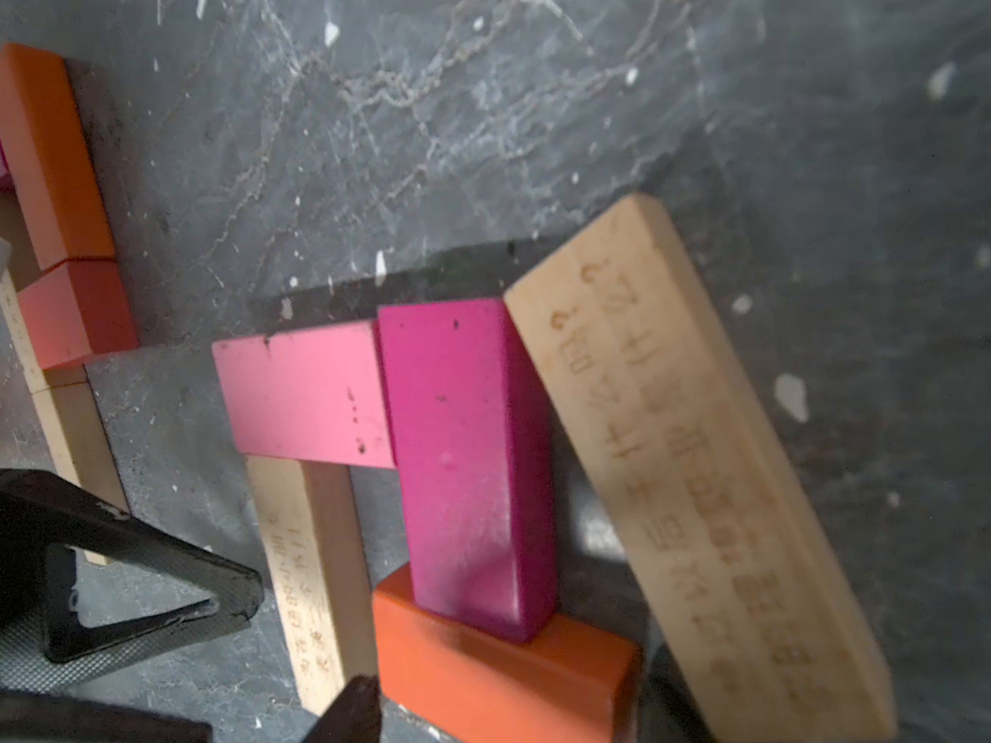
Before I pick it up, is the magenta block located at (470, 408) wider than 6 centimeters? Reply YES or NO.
NO
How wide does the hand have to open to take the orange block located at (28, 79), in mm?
29 millimeters
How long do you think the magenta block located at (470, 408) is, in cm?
6.0 centimeters
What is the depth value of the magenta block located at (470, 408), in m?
0.088 meters
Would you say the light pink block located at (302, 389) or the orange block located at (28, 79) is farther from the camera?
the orange block
